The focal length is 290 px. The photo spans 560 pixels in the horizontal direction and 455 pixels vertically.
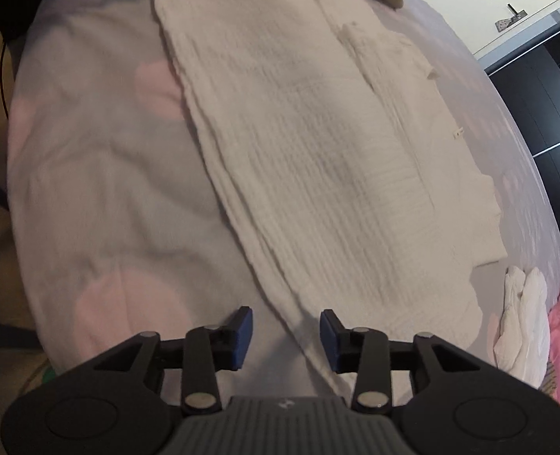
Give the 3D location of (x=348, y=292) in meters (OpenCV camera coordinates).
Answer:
(0.048, 0.046, 0.200)

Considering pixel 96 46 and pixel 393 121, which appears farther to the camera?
pixel 393 121

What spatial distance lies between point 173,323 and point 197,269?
3.4 cm

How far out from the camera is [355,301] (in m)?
0.20

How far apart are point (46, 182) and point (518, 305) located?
597 mm

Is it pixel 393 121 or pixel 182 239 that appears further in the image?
pixel 393 121

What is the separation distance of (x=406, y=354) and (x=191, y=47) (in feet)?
0.83

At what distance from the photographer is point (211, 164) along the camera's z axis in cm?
18.4

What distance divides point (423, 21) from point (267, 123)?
3.111 ft

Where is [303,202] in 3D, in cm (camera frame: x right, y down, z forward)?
(1.6, -1.7, 20.6)

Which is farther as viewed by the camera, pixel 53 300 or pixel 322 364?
pixel 322 364

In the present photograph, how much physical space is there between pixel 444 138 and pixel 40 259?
0.49 m

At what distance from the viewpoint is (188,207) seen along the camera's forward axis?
17.2 centimetres

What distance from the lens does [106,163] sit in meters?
0.15

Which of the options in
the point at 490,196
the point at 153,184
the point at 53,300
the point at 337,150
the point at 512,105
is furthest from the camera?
the point at 512,105

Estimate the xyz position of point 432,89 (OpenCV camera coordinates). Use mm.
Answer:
(271, -256, 436)

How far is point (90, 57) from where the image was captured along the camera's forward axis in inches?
6.51

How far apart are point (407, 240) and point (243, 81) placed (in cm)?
19.3

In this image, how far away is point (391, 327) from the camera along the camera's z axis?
20.4cm

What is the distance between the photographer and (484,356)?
27.9 cm

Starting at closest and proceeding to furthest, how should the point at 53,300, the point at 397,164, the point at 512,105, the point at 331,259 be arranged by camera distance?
the point at 53,300, the point at 331,259, the point at 397,164, the point at 512,105

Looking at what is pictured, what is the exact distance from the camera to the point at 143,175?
16.4 centimetres

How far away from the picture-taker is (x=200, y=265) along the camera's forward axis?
16.4 centimetres
